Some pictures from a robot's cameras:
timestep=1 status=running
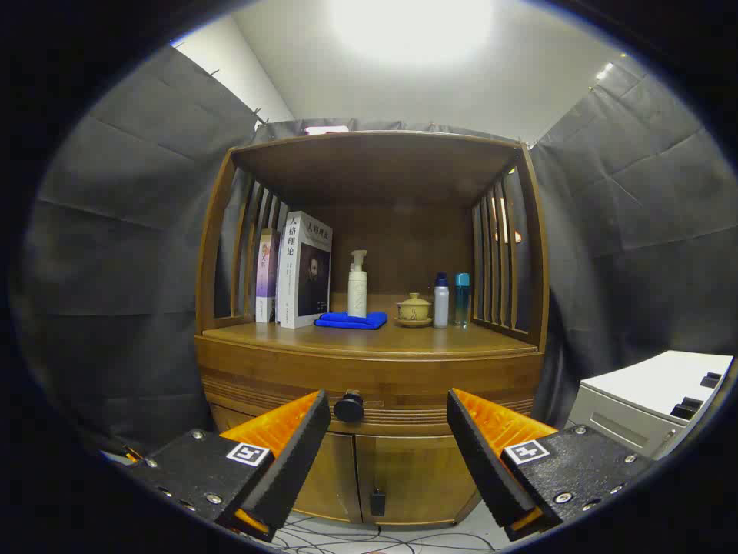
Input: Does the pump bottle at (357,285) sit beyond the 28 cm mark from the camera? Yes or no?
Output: yes
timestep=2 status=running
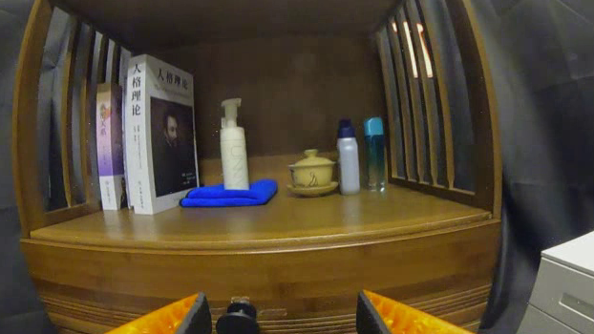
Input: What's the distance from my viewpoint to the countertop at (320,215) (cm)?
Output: 36.9 cm
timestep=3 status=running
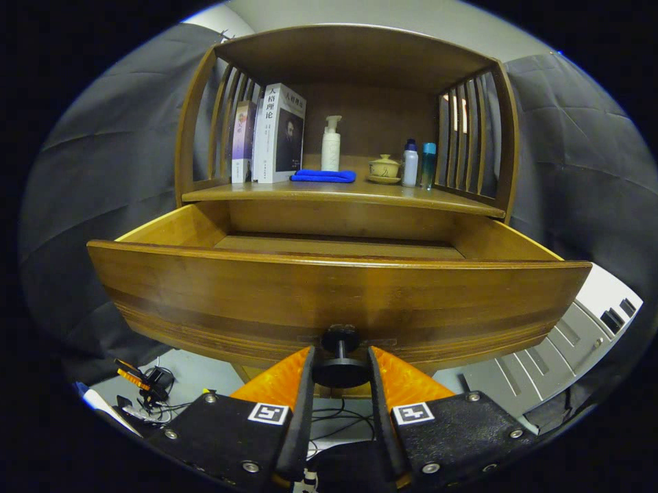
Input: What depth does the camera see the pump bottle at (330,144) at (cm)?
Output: 48.6 cm
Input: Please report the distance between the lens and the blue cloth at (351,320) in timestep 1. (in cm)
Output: 51.6 cm
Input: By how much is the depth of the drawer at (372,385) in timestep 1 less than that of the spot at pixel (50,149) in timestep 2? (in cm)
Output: 47.5 cm
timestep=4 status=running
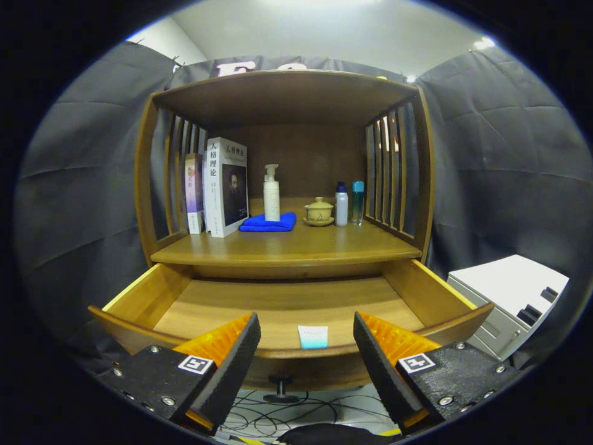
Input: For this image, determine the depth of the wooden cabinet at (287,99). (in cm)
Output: 39.1 cm
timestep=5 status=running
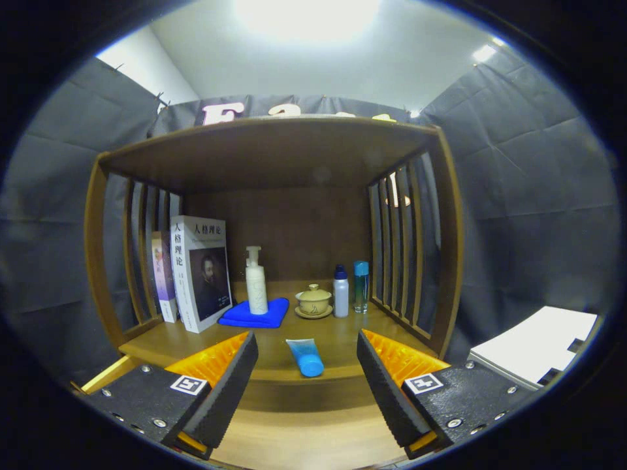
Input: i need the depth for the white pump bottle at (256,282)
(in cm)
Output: 45.5 cm
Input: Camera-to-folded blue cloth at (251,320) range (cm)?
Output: 40.0 cm
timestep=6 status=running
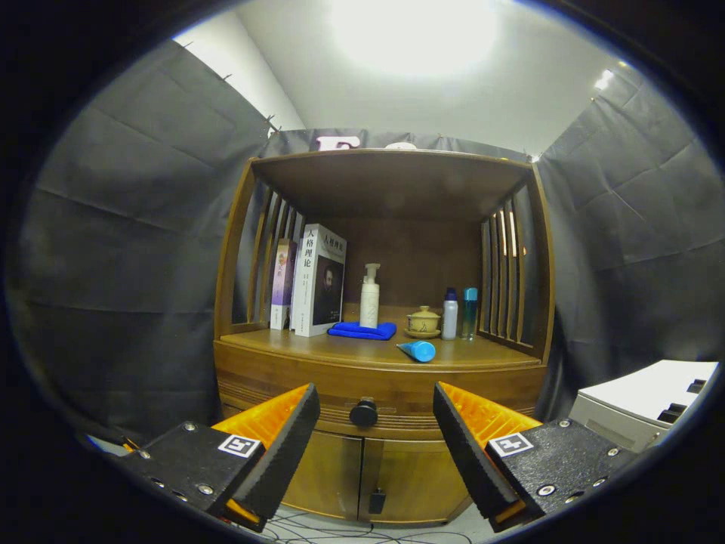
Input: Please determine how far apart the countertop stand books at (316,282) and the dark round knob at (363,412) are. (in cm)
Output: 32.6 cm
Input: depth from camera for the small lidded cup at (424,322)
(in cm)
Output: 53.3 cm
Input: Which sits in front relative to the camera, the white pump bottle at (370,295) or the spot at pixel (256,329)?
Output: the spot at pixel (256,329)
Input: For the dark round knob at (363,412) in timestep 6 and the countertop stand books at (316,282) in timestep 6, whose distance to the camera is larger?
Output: the countertop stand books
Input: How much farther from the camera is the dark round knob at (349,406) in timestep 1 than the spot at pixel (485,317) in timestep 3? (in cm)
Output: 12.5 cm
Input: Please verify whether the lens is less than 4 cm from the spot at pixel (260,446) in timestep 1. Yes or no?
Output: no
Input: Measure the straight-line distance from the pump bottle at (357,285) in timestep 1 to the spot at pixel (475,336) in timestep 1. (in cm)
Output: 29.1 cm
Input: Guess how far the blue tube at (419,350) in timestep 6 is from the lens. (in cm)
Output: 32.4 cm
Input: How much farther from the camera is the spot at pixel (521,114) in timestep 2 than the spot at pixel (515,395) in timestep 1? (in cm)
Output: 63.3 cm
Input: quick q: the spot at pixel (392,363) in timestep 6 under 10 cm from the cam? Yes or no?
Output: no
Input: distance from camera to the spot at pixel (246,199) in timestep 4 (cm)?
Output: 58.6 cm
